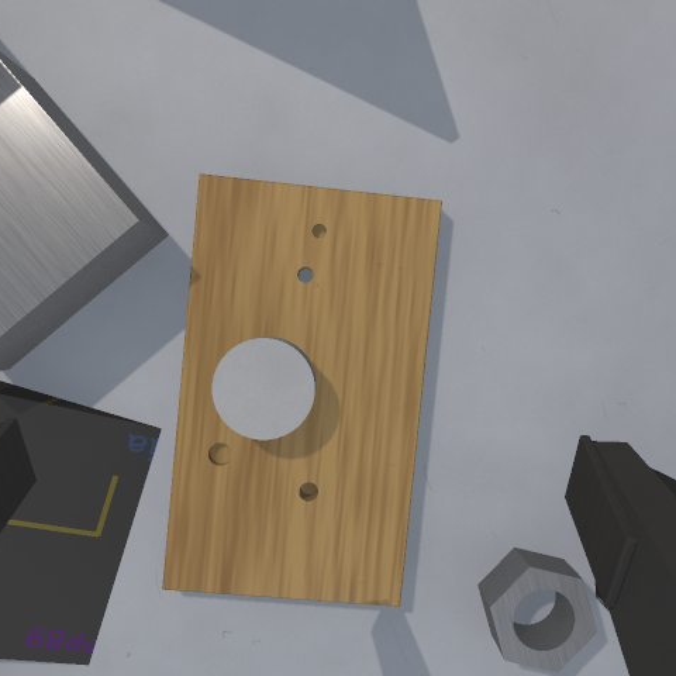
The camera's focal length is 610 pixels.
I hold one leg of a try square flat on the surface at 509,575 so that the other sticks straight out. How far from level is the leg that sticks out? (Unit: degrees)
1
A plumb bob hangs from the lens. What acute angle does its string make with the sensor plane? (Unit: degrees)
88
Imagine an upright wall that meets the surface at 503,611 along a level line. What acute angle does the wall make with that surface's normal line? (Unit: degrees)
0
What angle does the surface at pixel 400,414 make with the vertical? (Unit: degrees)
90
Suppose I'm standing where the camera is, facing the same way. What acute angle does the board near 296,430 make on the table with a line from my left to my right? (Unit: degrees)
84
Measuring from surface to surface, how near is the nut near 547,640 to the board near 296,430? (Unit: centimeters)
3
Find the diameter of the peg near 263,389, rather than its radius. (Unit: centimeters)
3
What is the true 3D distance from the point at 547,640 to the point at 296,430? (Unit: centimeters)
11
